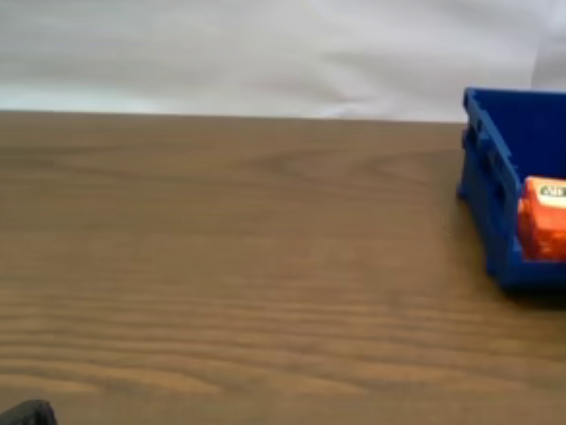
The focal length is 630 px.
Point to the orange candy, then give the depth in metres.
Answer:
(553, 221), 0.376 metres

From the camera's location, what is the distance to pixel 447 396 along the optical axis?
0.317 metres

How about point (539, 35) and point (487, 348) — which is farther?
point (539, 35)

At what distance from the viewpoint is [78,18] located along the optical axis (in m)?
0.586

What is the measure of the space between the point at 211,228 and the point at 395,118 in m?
0.251

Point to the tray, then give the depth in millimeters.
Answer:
(505, 232), 370 millimeters

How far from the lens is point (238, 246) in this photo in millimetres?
436

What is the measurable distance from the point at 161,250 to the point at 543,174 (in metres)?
0.305

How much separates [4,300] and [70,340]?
0.060 meters

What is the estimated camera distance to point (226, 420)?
310 millimetres

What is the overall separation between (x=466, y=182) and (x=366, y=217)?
0.269 feet

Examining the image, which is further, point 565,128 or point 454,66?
point 454,66

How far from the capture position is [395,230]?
1.479ft

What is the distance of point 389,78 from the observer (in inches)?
23.25

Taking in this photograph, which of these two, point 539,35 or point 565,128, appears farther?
point 539,35

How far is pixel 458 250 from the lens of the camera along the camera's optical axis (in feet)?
1.412

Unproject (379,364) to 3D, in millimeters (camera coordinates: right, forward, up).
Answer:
(54, 339, -83)

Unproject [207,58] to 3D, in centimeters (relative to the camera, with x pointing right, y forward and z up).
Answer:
(-6.8, 59.5, 14.3)

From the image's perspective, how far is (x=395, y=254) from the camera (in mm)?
427
